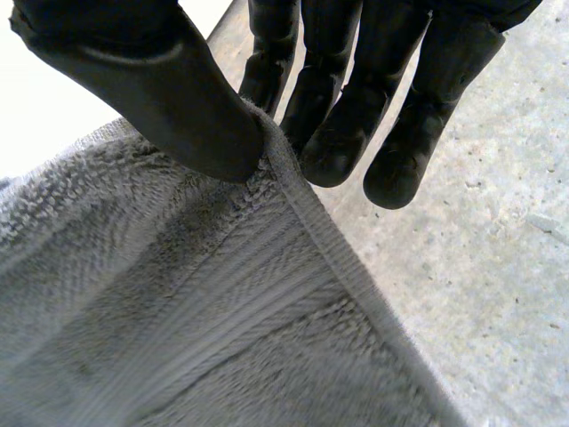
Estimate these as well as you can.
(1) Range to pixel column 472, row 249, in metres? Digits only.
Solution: 0.598
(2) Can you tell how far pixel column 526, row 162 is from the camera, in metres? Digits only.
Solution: 0.587
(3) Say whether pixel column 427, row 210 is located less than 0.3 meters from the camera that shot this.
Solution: No.
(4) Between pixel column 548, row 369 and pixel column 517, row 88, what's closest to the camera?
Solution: pixel column 548, row 369
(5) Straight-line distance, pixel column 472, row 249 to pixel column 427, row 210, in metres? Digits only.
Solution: 0.100
